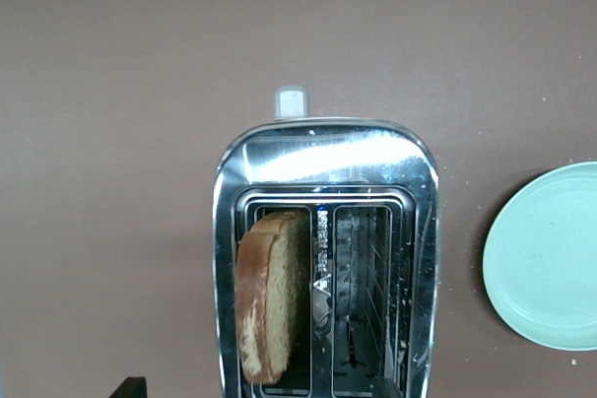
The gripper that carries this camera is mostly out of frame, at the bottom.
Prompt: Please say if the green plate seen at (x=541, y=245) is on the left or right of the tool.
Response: Right!

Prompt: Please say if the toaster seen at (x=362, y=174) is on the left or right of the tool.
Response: Right!

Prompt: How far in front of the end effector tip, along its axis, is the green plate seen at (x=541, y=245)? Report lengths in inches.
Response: Still 9.6 inches.

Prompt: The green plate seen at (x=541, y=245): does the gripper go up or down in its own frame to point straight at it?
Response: Move the gripper up.

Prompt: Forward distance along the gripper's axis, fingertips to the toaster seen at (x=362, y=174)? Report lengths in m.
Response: Something like 0.085 metres.

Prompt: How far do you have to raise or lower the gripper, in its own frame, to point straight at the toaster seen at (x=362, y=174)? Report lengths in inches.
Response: Move 3.8 inches up.

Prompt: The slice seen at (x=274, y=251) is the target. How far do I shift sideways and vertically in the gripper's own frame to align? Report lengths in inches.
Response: Shift 0.2 inches right and 2.0 inches up.

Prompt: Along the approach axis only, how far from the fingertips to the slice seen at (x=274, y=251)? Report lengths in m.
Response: Estimated 0.070 metres.

